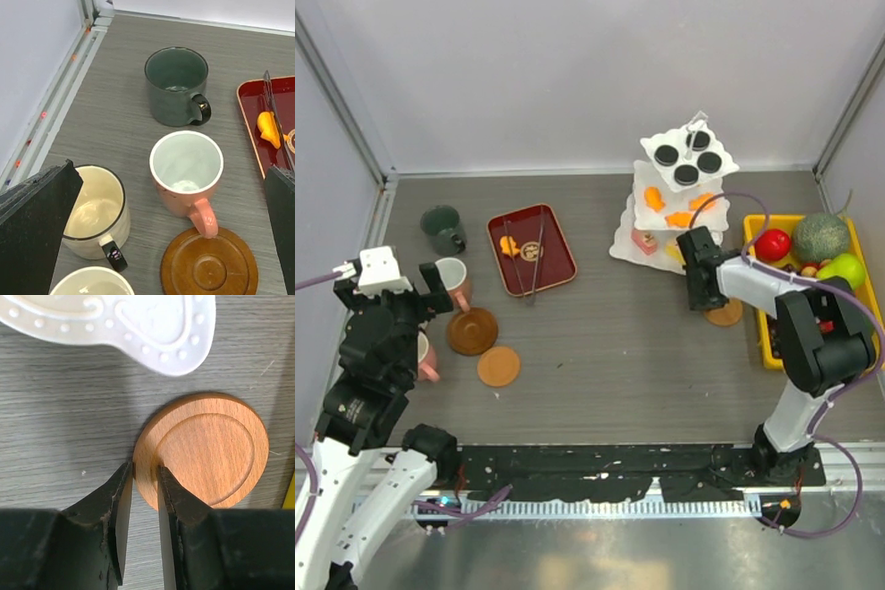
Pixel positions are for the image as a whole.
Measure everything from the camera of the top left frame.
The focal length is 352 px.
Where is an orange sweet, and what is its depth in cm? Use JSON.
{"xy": [271, 130], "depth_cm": 51.1}
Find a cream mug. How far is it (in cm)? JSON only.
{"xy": [98, 213], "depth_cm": 44.2}
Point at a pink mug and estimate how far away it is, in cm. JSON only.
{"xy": [186, 172], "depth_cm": 45.2}
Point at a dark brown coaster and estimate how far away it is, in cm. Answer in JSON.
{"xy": [208, 275], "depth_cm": 39.6}
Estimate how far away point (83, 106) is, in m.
0.562
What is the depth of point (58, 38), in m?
0.641
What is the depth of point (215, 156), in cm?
40.0
